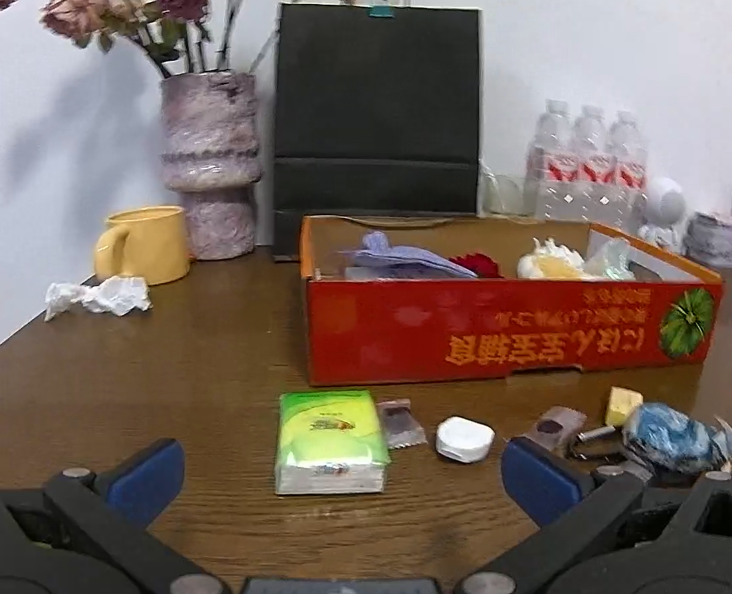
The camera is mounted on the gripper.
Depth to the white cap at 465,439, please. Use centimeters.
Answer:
The white cap at 465,439 sits 23.9 centimeters from the camera.
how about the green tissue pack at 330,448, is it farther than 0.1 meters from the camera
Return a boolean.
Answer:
true
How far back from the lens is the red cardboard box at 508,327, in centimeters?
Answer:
The red cardboard box at 508,327 lies at roughly 30.9 centimeters from the camera.
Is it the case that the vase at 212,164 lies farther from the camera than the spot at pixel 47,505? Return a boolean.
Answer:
true
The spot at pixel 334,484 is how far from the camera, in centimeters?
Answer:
The distance from the camera to the spot at pixel 334,484 is 21.1 centimeters.
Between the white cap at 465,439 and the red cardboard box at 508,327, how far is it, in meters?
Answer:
The straight-line distance between the red cardboard box at 508,327 and the white cap at 465,439 is 0.096 meters.
